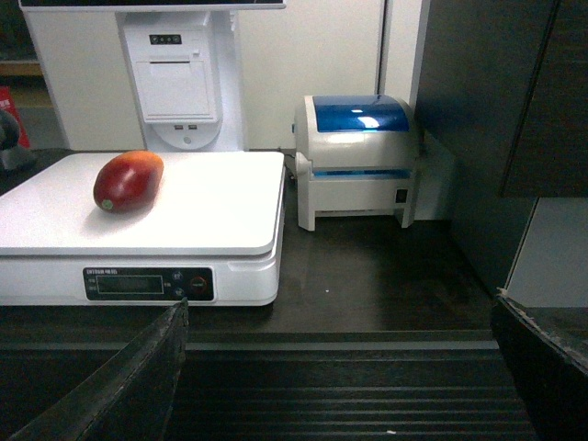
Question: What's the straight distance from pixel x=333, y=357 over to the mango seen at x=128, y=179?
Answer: 28.9 centimetres.

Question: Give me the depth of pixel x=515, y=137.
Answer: 26.4 centimetres.

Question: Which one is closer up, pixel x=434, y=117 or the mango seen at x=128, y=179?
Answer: The mango seen at x=128, y=179.

